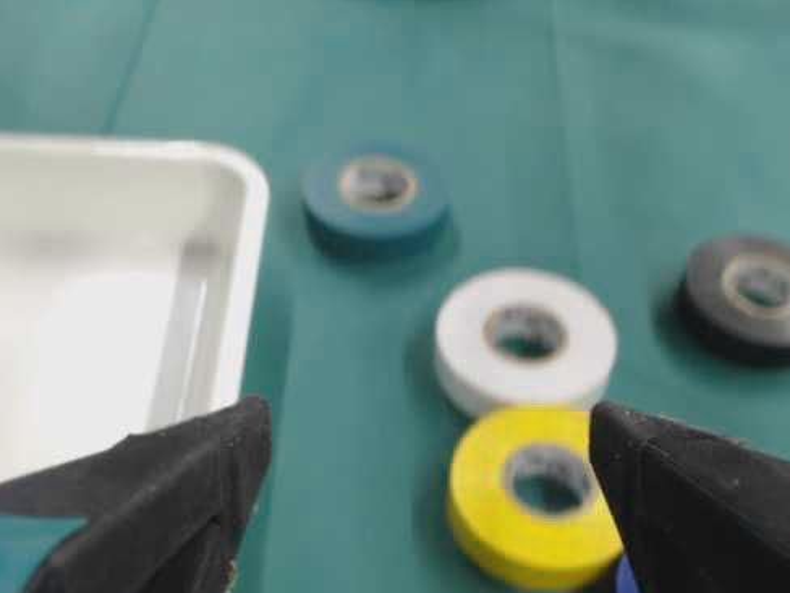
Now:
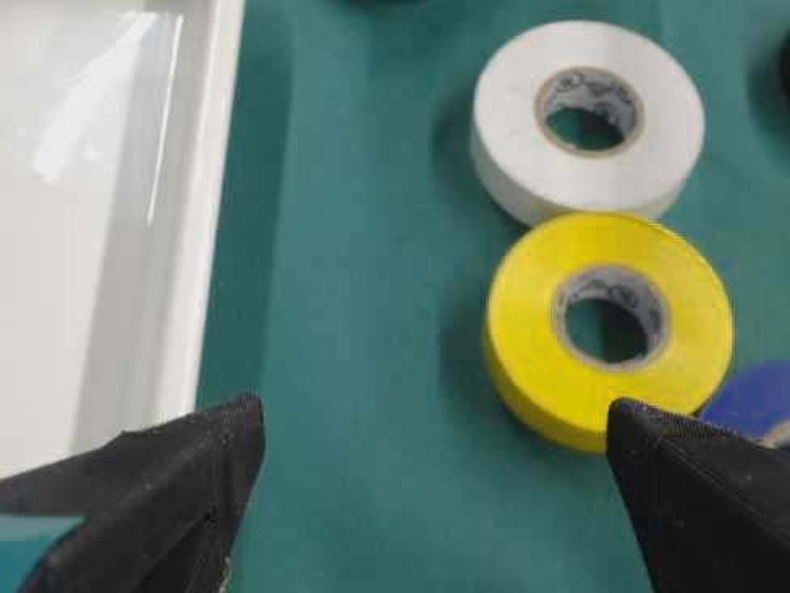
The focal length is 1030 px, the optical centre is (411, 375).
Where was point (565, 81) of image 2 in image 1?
[507, 313]
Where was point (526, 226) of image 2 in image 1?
[478, 416]
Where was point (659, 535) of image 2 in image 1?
on the gripper
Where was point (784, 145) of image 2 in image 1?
[683, 359]
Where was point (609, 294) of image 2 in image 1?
[548, 468]
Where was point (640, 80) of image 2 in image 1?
[565, 310]
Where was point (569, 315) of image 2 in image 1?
[516, 482]
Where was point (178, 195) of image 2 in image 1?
[207, 388]
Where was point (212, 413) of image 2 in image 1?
on the gripper
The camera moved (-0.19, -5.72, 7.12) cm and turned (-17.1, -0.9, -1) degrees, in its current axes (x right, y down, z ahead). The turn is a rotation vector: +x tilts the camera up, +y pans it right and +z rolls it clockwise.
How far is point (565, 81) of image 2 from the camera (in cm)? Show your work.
Match in image 1: (507, 313)
Lens distortion: small
With the camera's turn undone = (507, 313) rotated by (17.1, 0.9, 1) degrees = (534, -9)
Shift in y = -9 − 81 = -90 px
Pixels from centre = -9 − 375 = -384 px
Depth = (focal length × move down − pixels from centre × move ahead) ÷ shift = (1030 × (-5.72) − (-384) × 7.12) ÷ (-90) = (-5891.6 − (-2734.08)) ÷ (-90) = -3157.52 ÷ (-90) = 35.1 cm
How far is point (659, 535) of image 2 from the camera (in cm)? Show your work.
Match in image 1: it moves with the camera, so can't triangulate
Estimated depth ≈ 14.4 cm
